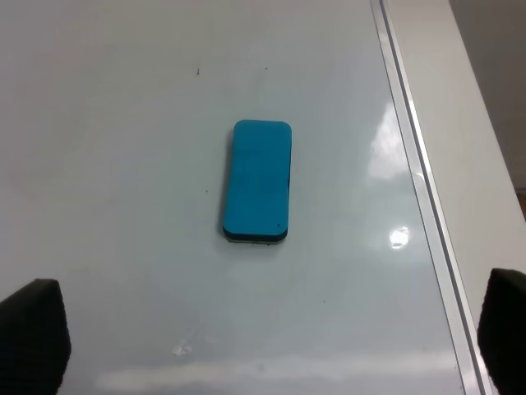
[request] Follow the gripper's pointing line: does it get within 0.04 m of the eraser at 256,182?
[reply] No.
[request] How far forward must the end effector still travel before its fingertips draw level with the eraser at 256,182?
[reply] 0.272 m.
